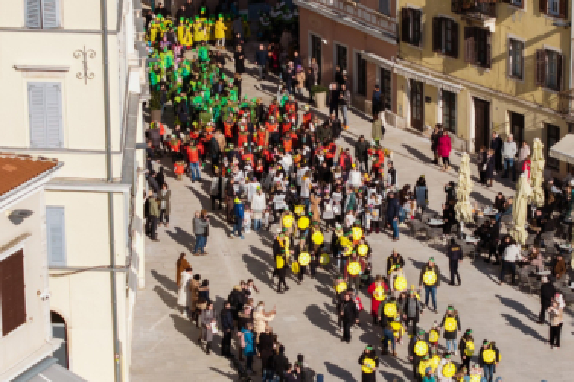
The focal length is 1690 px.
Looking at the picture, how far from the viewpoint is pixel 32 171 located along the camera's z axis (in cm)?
3758

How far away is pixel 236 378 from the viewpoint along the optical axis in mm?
48286

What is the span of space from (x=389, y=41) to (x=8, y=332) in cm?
3770

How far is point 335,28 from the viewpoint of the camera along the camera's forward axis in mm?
75891

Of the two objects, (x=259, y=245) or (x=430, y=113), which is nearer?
(x=259, y=245)

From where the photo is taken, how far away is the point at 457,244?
180ft

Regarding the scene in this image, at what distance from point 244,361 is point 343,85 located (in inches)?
1043

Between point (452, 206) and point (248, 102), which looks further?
point (248, 102)

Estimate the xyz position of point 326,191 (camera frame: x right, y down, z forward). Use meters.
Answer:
(1.40, 0.00, 59.85)

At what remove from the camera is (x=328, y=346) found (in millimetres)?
50136

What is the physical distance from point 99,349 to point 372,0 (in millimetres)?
31204

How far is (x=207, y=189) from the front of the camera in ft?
209

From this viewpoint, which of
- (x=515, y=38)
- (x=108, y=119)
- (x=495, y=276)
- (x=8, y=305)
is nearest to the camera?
(x=8, y=305)

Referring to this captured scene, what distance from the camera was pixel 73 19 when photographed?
142 ft

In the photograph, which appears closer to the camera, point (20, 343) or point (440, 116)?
point (20, 343)

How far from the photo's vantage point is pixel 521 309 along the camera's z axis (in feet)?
173

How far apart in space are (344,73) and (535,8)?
42.1 ft

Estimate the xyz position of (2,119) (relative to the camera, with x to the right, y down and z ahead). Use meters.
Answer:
(-7.27, -1.83, 43.75)

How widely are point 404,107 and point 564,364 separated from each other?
2487 centimetres

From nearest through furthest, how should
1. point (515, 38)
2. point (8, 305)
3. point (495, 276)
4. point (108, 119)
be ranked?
point (8, 305), point (108, 119), point (495, 276), point (515, 38)

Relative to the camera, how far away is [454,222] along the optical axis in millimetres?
58247

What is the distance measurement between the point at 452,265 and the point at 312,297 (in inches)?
182

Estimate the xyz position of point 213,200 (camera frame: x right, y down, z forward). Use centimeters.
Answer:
(-264, 33, 6145)
